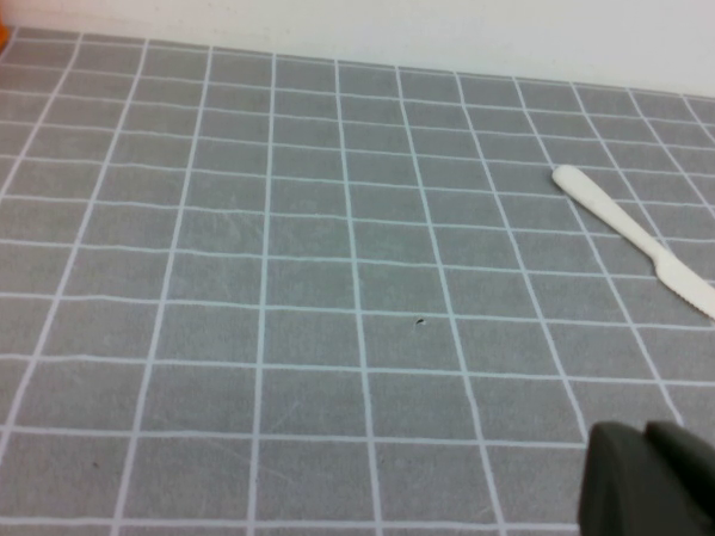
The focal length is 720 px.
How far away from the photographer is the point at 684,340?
1.295 ft

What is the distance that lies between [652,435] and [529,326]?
0.924ft

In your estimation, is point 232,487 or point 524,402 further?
point 524,402

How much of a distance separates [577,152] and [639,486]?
1.530 feet

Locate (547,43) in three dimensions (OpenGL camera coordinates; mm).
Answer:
(151, 179, -587)

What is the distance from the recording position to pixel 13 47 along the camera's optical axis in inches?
20.57

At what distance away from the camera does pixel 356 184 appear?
0.460 meters

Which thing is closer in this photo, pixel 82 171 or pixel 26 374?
pixel 26 374

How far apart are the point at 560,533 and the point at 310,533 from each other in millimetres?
102

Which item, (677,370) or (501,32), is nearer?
(677,370)

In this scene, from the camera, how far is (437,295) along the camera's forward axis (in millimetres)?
394

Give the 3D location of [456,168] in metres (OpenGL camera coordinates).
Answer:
(0.067, 0.067, -0.490)

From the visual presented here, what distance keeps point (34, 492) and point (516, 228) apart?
0.991 feet

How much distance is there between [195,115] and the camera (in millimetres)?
492

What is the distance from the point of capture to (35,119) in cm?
45.9

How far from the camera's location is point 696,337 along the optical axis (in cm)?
39.9

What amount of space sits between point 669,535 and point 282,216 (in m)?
0.358

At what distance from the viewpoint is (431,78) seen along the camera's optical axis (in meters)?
0.582

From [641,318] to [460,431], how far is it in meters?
0.142

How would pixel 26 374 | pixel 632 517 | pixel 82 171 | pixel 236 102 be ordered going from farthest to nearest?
pixel 236 102, pixel 82 171, pixel 26 374, pixel 632 517

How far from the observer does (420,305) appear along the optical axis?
385mm

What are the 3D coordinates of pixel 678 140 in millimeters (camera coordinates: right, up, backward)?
(245, 97, -562)

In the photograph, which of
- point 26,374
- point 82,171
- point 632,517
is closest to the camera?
point 632,517
